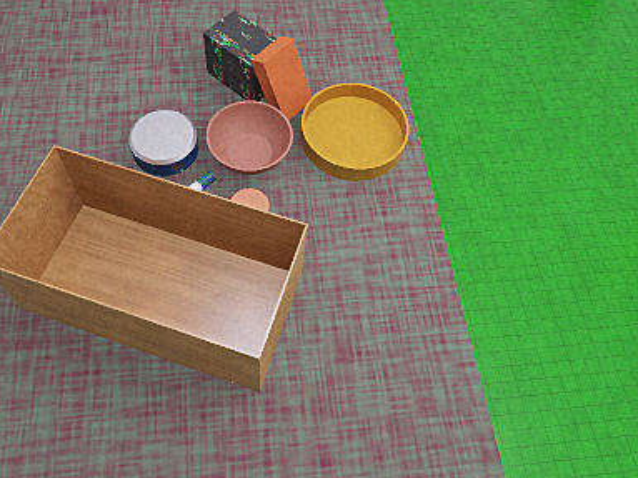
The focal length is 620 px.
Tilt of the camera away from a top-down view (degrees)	27 degrees
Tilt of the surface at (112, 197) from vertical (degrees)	0 degrees
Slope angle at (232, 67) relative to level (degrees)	90 degrees
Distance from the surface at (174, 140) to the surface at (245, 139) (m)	0.10 m
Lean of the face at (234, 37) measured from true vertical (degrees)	90 degrees
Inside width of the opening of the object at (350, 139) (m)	0.13 m
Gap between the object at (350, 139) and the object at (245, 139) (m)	0.02 m
